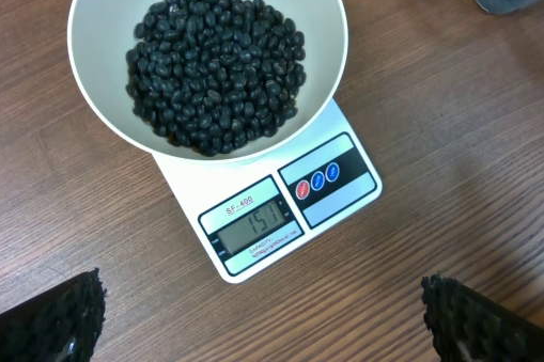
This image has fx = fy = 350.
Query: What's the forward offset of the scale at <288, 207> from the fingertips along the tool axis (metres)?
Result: 0.166 m
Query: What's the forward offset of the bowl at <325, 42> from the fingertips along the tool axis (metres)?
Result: 0.185 m
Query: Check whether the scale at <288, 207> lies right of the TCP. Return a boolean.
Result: True
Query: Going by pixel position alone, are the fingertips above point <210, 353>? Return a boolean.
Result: True
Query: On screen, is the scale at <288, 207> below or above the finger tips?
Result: Above
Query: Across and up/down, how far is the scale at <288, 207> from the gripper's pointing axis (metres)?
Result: Right: 0.013 m, down: 0.077 m
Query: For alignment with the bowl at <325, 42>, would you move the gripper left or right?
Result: Right
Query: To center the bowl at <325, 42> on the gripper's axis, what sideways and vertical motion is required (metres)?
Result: Right: 0.037 m, up: 0.047 m
